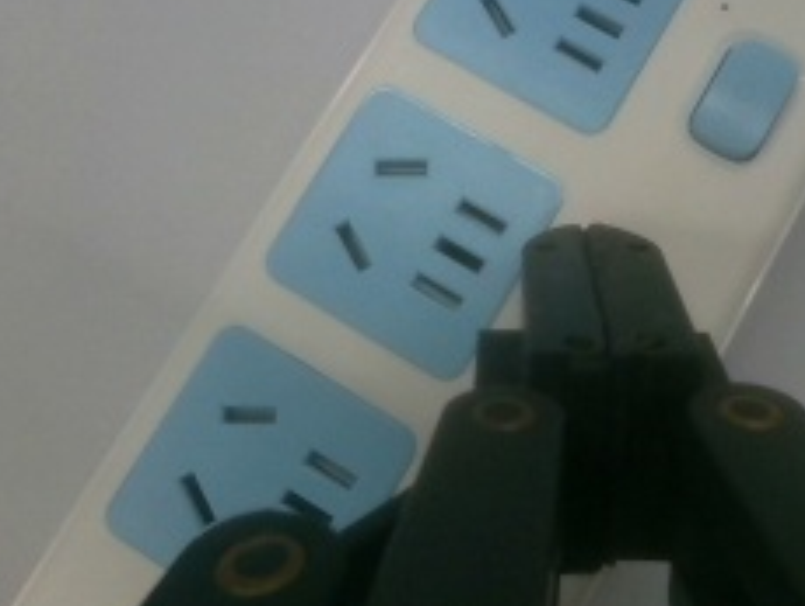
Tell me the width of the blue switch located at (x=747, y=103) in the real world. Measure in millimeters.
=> I'd say 11 mm.
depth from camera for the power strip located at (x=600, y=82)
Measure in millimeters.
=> I'd say 115 mm.
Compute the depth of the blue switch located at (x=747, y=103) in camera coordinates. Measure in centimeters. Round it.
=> Roughly 11 cm from the viewpoint.
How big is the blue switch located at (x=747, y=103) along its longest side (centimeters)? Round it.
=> About 2 cm, I think.
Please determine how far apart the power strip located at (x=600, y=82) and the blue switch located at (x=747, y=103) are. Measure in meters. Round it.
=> They're about 0.02 m apart.
